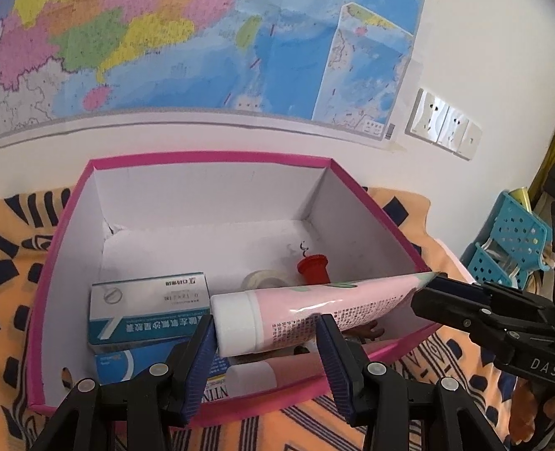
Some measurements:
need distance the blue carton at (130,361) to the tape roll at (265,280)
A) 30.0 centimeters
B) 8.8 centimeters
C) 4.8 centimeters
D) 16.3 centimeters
D
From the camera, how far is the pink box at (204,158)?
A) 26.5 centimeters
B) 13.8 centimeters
A
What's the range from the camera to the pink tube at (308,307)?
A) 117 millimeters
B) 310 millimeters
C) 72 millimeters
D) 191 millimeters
A
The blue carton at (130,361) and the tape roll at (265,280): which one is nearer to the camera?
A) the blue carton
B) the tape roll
A
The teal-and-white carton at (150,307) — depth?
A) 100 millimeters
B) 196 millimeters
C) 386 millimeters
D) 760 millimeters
B
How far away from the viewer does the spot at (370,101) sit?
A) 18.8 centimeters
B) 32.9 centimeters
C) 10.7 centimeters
B
